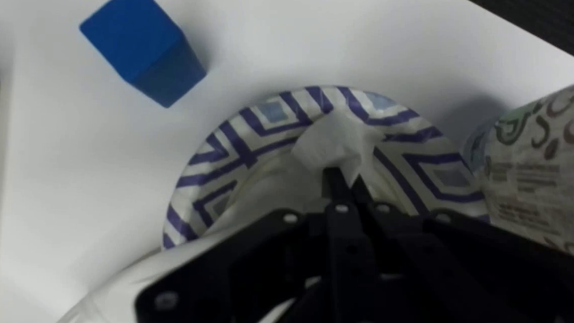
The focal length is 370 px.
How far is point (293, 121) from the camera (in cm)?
18.9
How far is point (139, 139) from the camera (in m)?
0.209
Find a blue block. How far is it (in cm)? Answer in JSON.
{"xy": [144, 40], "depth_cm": 14.4}
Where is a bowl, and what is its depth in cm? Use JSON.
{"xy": [219, 155], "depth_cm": 18.8}
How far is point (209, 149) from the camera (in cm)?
18.7
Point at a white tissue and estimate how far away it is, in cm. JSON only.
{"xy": [332, 140], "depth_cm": 17.7}
